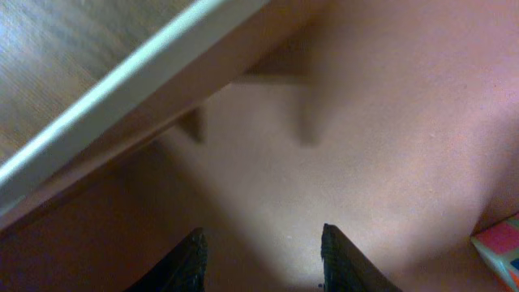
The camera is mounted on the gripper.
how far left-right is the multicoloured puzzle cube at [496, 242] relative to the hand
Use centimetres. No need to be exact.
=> Right: 11 centimetres
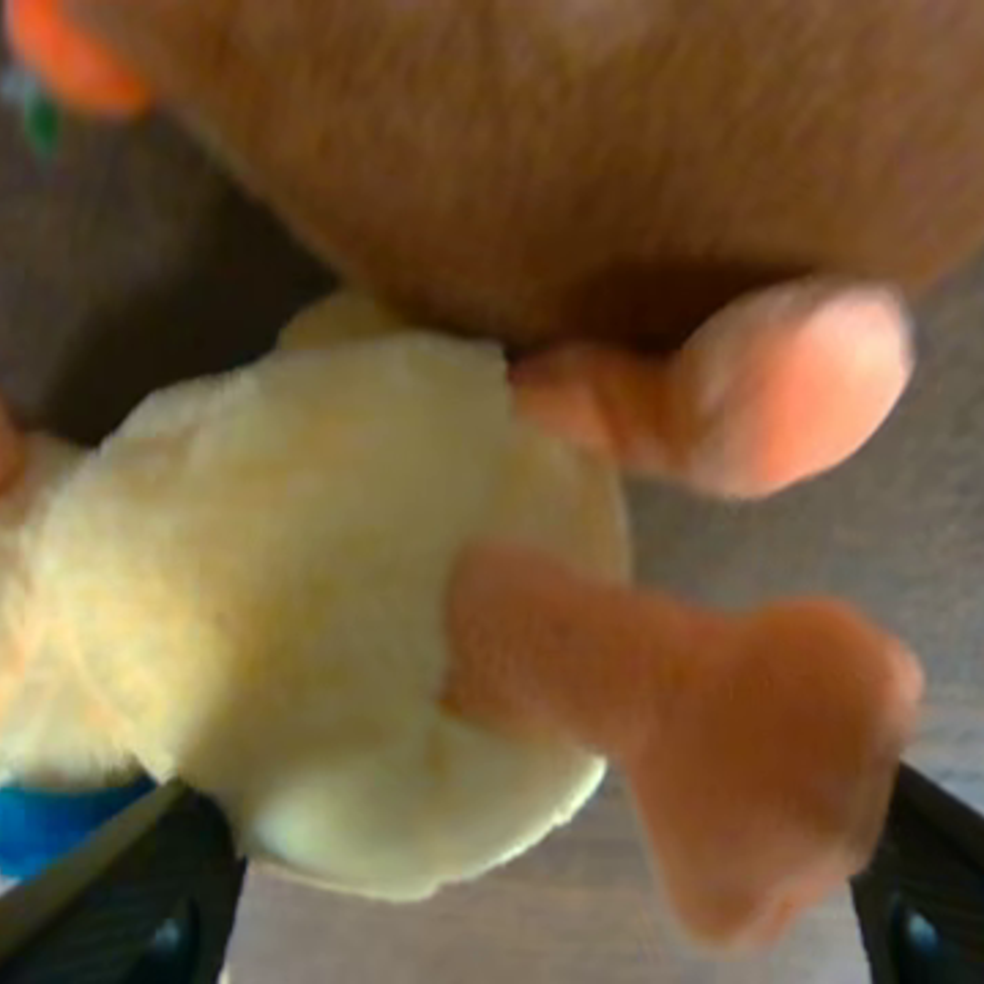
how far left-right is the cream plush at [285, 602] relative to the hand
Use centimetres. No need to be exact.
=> Left: 3 centimetres
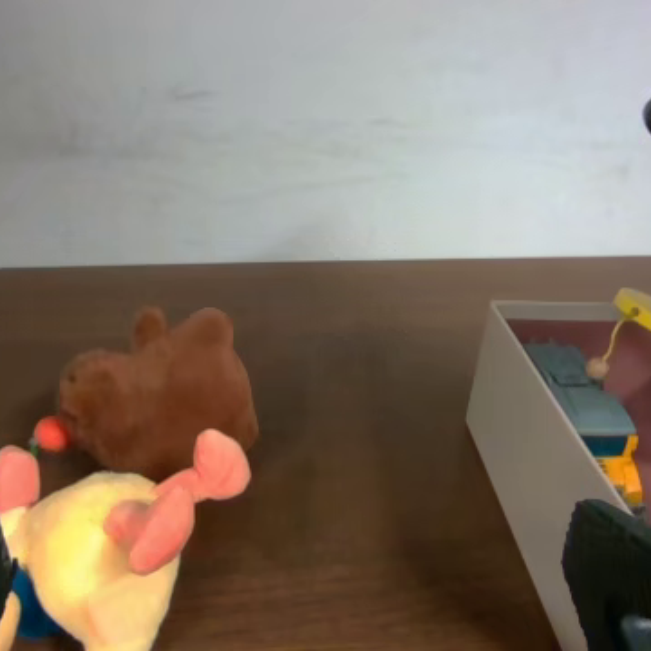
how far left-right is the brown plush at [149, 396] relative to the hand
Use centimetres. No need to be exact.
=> Left: 8 centimetres
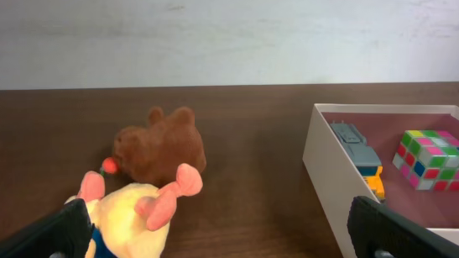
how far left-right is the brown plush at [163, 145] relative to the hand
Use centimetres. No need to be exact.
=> Left: 7 centimetres
